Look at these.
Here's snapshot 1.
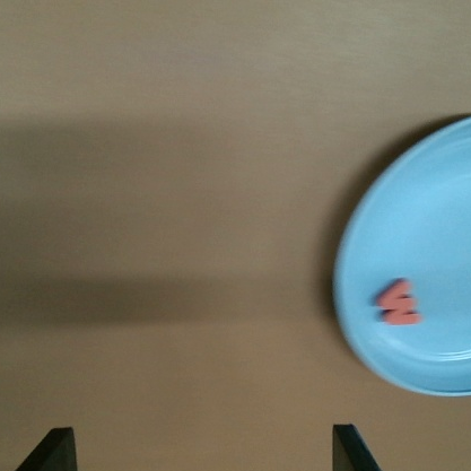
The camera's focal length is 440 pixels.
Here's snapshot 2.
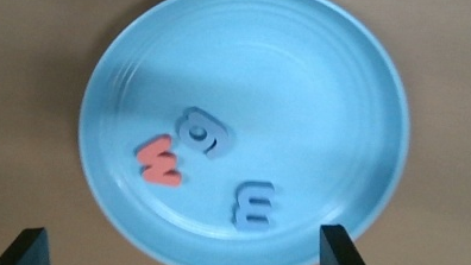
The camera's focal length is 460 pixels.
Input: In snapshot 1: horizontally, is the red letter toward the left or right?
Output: right
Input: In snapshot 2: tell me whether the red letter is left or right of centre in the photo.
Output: left
